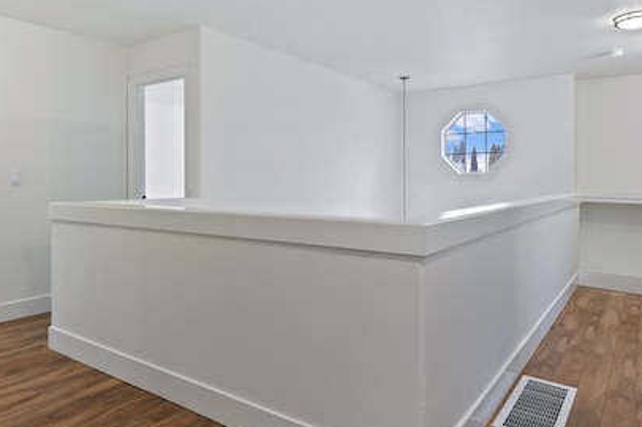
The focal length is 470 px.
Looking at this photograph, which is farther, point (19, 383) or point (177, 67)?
point (177, 67)

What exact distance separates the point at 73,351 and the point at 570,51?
4801 mm

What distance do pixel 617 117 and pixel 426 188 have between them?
2.39 meters

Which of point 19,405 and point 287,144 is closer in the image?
point 19,405

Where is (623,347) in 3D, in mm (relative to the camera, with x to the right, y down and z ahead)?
(2077, 907, 3359)

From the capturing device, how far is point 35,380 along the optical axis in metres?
2.66

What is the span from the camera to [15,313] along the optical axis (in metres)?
3.81

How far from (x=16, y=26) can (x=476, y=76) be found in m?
4.70

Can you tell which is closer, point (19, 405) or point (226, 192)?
point (19, 405)

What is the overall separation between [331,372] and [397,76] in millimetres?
4480

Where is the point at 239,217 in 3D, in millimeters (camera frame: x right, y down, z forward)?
(-362, 13, 2085)

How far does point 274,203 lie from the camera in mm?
4632

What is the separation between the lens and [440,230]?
1.65m

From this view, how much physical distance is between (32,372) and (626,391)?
3319 mm

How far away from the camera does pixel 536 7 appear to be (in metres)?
3.32

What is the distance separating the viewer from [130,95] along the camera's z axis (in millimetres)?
4366

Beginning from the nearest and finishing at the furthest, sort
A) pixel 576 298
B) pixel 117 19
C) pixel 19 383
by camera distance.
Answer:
pixel 19 383 < pixel 117 19 < pixel 576 298

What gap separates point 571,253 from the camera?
477 centimetres

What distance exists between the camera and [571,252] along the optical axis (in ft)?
15.6

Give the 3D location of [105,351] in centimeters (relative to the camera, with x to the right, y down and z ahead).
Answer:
(-125, 79, 276)

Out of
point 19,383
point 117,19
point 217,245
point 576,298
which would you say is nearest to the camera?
point 217,245

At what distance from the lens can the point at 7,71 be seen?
141 inches

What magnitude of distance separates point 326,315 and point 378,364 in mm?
264
